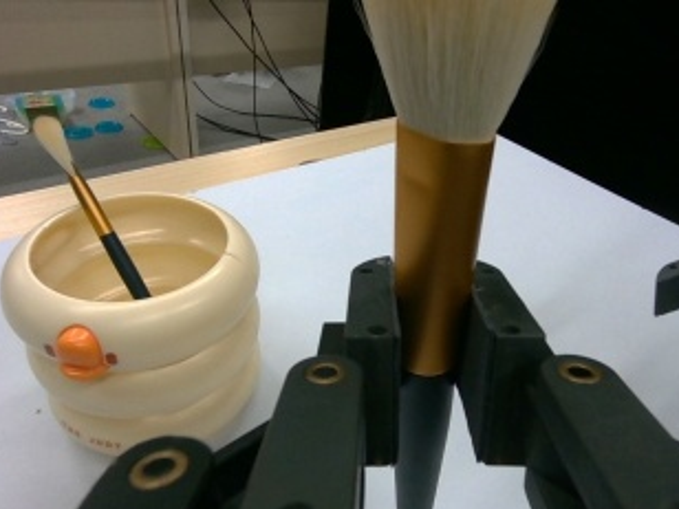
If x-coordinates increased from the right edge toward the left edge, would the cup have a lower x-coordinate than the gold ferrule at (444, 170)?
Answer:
No.
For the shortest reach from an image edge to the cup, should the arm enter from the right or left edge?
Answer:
Left.
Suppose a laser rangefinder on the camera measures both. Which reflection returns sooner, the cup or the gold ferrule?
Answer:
The gold ferrule.
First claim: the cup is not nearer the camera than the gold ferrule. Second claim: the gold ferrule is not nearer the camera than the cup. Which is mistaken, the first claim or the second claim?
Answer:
The second claim.
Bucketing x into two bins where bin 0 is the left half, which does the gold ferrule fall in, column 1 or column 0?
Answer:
Column 1.
